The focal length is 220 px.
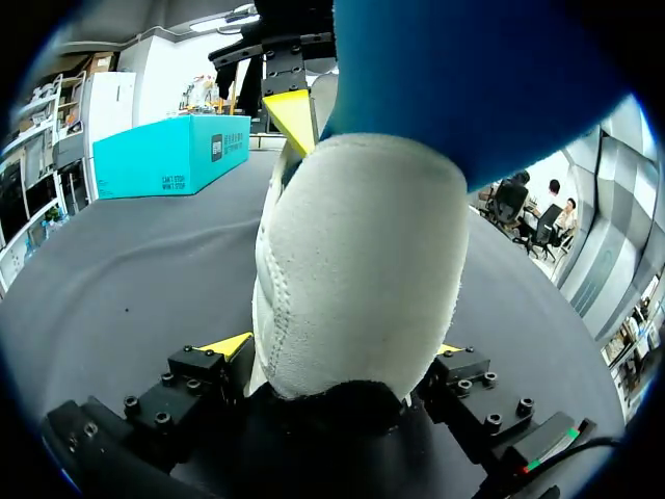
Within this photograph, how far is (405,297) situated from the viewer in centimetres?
4.7

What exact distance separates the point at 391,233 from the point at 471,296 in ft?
0.674

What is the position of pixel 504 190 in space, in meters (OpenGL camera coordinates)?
(2.347, 0.863, -2.181)

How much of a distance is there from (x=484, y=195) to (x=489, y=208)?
1.006 feet

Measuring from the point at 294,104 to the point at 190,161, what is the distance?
0.303m

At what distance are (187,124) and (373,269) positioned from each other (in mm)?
367

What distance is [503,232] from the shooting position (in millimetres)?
2641

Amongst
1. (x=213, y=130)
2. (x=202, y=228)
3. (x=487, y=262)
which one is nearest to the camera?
(x=202, y=228)

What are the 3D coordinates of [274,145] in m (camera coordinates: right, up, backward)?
(-0.761, 1.501, -2.672)

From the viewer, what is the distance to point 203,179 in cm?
34.0

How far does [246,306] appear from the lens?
0.147 m

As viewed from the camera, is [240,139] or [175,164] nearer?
[175,164]

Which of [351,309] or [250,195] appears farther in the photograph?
[250,195]

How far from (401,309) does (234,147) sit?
56.7 cm

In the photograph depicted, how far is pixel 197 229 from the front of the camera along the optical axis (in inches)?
8.82

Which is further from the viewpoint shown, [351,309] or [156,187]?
[156,187]

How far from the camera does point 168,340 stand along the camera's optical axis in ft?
0.350

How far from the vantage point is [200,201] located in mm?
295

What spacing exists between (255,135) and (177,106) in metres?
1.658

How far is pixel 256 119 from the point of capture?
7.004 feet

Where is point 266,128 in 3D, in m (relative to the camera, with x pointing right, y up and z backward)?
(-0.765, 1.512, -2.237)

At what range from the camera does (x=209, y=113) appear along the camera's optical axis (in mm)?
2262

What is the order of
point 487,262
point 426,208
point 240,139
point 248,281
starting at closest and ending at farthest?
point 426,208 → point 248,281 → point 487,262 → point 240,139
